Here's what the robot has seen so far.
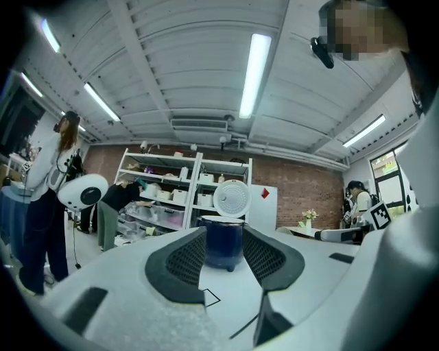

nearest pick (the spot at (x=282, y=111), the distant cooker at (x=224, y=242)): The distant cooker at (x=224, y=242)
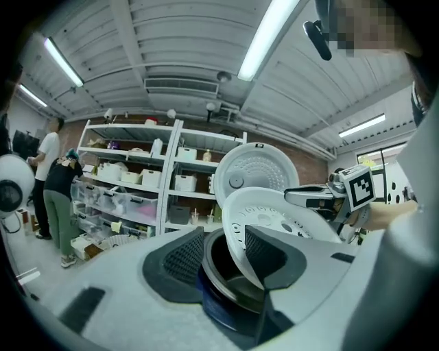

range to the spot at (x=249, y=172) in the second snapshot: 0.3 metres
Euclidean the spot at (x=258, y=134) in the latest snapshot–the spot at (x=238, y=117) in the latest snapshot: 0.7 metres
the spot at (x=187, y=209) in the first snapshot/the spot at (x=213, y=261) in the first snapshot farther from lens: The spot at (x=187, y=209) in the first snapshot
